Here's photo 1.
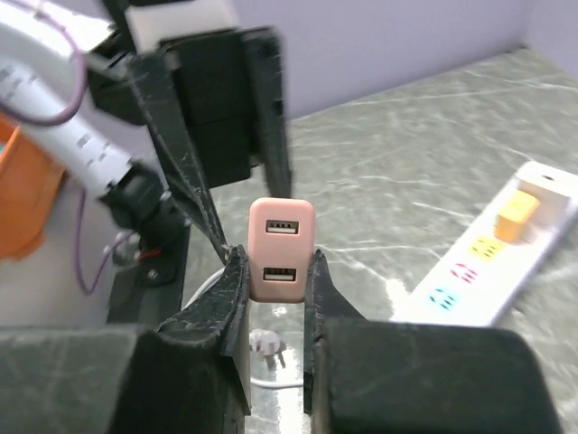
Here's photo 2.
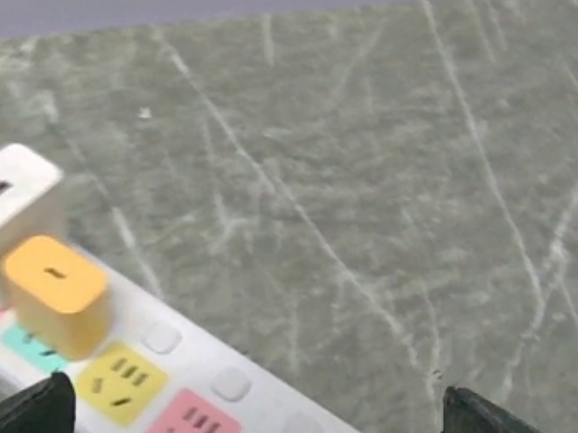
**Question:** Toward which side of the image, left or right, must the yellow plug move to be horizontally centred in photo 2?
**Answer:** Right.

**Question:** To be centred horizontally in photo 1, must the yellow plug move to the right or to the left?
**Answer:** Left.

